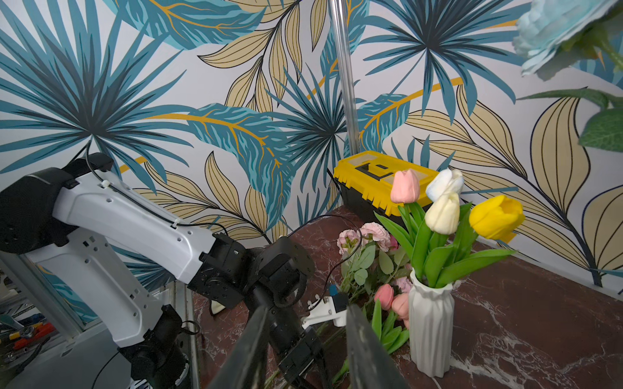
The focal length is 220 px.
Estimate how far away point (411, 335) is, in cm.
36.2
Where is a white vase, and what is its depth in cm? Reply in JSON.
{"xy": [431, 303], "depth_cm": 30.4}
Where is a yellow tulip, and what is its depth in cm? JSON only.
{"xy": [496, 216], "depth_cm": 20.3}
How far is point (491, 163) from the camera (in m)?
0.531
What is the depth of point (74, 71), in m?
0.484
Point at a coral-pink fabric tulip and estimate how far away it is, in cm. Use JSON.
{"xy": [405, 188], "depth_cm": 27.5}
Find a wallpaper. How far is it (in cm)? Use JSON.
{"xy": [440, 87], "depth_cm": 56.9}
